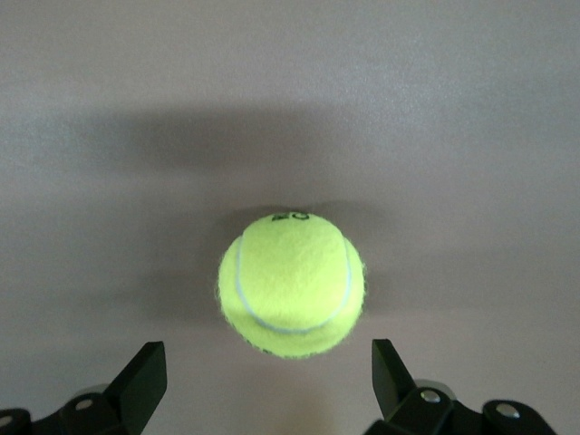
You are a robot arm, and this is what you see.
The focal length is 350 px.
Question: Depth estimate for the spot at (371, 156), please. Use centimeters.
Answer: 18.1 cm

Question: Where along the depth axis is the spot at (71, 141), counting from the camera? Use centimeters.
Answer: 18.1 cm

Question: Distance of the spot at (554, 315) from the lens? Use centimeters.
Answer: 20.4 cm

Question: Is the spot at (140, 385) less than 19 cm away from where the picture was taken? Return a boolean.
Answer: True

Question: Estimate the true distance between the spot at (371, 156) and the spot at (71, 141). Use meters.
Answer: 0.156 m

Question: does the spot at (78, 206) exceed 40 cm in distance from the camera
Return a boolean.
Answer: False

